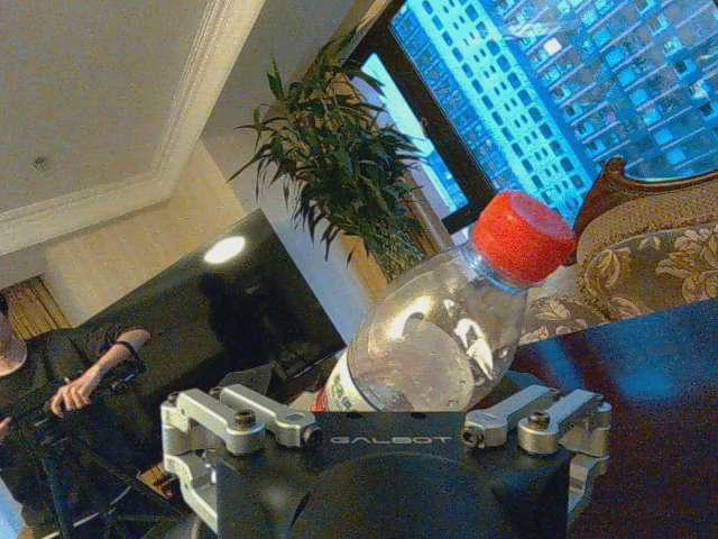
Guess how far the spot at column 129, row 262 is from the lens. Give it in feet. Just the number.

8.3

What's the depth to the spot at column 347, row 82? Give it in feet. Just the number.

7.6

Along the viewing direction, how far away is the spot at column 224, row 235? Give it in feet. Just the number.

7.3

